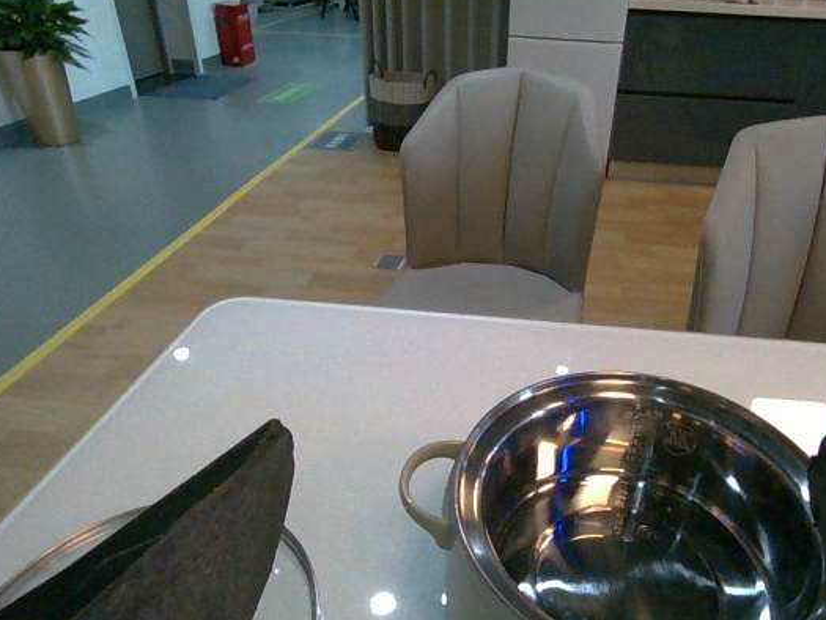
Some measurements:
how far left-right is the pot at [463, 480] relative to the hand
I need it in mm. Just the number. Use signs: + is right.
-25

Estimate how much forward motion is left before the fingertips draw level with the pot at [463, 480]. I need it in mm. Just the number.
205

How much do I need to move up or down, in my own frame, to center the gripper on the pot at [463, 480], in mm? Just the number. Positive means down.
+209

